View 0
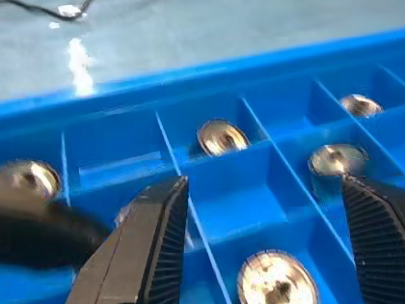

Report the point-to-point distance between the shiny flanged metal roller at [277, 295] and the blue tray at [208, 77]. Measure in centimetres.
12.7 centimeters

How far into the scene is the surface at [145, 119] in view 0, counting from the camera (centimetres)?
23.0 centimeters

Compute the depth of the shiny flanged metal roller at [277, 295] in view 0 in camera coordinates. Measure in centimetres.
16.7 centimeters

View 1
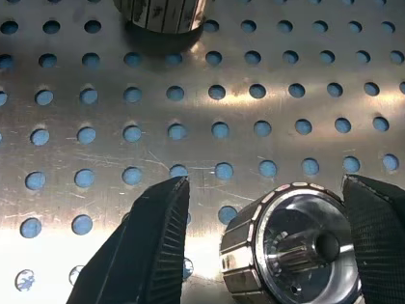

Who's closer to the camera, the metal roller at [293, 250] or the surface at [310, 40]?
the metal roller at [293, 250]

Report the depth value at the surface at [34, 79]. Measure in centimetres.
15.6 centimeters

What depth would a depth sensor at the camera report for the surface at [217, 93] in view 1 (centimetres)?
16.5 centimeters

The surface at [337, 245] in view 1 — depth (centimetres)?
10.5 centimeters

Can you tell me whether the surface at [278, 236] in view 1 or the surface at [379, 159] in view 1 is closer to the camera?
the surface at [278, 236] in view 1

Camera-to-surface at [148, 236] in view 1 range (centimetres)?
7.2 centimeters

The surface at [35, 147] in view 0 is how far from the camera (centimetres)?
21.5 centimeters

